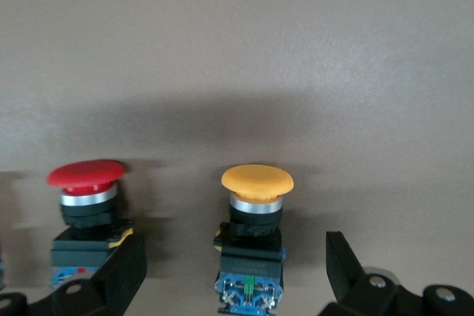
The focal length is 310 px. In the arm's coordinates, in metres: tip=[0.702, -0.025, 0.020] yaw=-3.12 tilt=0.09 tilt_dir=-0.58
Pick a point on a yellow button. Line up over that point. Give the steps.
Yellow button: pixel (256, 230)
Where the gripper would land: (236, 236)
Offset right in the image ≈ 0.011 m
Offset up in the image ≈ 0.004 m
Image right, in the arm's axes = (cos(yaw), sin(yaw)) = (cos(-3.12), sin(-3.12)) = (-1.000, -0.022)
Image up, in the arm's axes = (-sin(yaw), cos(yaw)) = (0.022, -1.000)
Move = offset right × image right + offset up × image up = 0.011 × (-1.000, -0.022) + 0.004 × (0.022, -1.000) = (-0.011, -0.004) m
Target = tip + move = (0.702, -0.025) + (-0.011, -0.004) = (0.691, -0.029) m
Distance to move = √((-0.011)² + (-0.004)²) = 0.012 m
Lined up already (within 0.02 m)? 0.012 < 0.02, so yes
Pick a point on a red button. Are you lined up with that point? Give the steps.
Red button: pixel (86, 213)
Where the gripper would land: (236, 236)
Offset right in the image ≈ -0.083 m
Offset up in the image ≈ 0.013 m
Image right, in the arm's axes = (cos(yaw), sin(yaw)) = (cos(-3.12), sin(-3.12)) = (-1.000, -0.022)
Image up, in the arm's axes = (-sin(yaw), cos(yaw)) = (0.022, -1.000)
Move = offset right × image right + offset up × image up = -0.083 × (-1.000, -0.022) + 0.013 × (0.022, -1.000) = (0.083, -0.011) m
Target = tip + move = (0.702, -0.025) + (0.083, -0.011) = (0.785, -0.036) m
Distance to move = √(0.083² + (-0.011)²) = 0.084 m
Lined up (within 0.02 m)? 0.084 ≥ 0.02, so no
